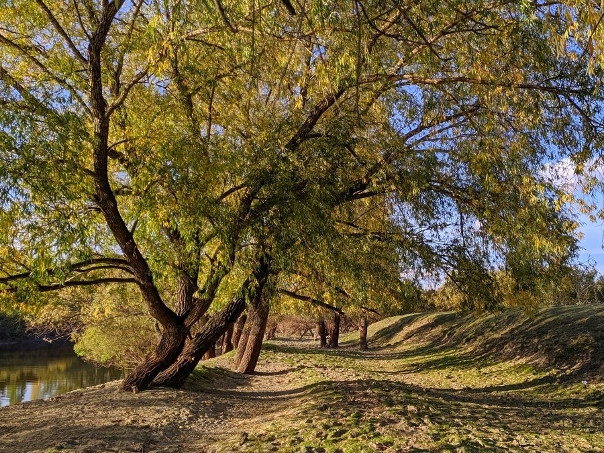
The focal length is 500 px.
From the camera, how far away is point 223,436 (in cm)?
630

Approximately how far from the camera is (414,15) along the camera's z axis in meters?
5.96

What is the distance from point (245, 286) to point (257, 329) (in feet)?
16.5

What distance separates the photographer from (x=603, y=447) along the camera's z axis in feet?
19.2

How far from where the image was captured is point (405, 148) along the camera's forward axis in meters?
7.88

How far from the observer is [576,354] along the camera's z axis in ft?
38.2

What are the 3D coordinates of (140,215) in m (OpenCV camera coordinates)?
(-2.11, -0.15, 6.68)

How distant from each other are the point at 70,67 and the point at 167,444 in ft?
16.7

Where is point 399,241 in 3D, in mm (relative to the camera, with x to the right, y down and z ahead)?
(1668, 263, 8484)

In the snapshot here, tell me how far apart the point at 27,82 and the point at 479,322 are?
1772 cm

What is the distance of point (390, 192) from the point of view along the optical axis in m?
8.07

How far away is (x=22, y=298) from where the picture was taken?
6.99m

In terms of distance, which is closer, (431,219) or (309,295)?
(431,219)

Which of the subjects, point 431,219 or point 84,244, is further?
point 431,219

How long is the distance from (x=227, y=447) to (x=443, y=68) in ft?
18.6

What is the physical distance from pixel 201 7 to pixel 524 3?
313cm

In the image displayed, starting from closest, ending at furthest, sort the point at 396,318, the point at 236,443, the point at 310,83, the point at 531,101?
the point at 236,443
the point at 531,101
the point at 310,83
the point at 396,318

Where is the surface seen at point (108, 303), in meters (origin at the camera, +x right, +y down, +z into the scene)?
(-4.82, 1.93, 12.73)

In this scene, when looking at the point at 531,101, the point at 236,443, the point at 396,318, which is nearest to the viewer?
the point at 236,443

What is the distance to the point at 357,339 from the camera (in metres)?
31.4

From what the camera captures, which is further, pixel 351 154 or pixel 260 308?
pixel 260 308

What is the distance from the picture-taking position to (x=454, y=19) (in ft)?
21.0

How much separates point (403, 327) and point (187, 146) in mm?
24424
